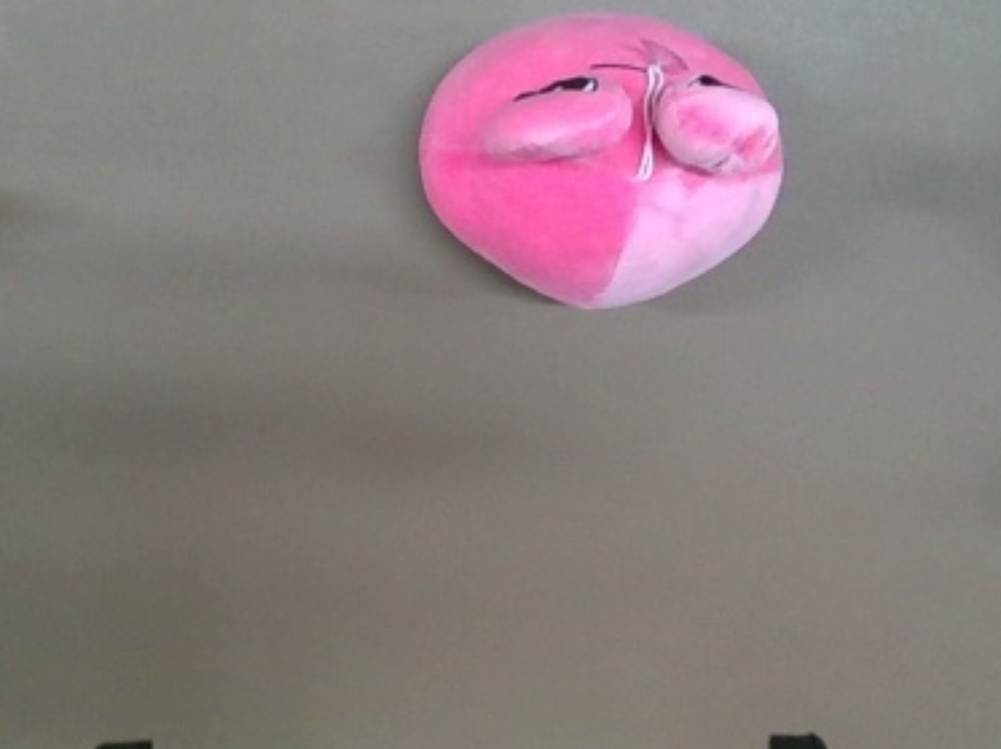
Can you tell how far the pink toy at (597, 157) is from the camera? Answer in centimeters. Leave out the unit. 46.5
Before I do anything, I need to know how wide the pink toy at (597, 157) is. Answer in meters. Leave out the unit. 0.185
